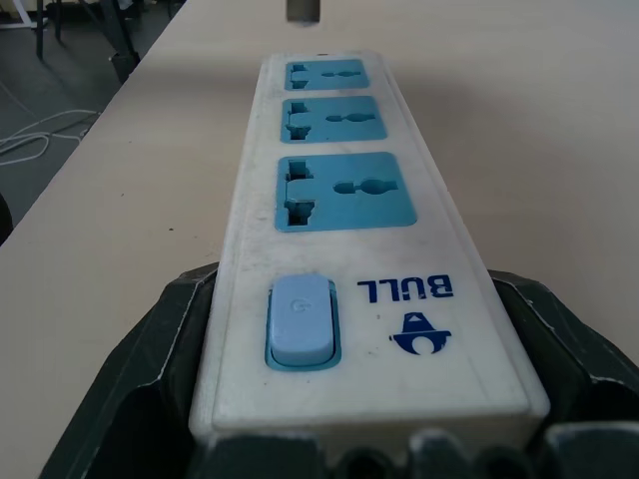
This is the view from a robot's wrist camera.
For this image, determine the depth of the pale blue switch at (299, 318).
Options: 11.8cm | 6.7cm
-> 6.7cm
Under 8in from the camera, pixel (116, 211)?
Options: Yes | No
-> Yes
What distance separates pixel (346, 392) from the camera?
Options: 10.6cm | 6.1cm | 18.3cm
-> 6.1cm
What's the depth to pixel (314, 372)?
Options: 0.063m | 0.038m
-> 0.063m
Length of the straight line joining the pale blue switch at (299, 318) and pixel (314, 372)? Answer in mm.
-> 9mm
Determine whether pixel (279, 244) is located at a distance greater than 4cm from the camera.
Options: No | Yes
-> Yes
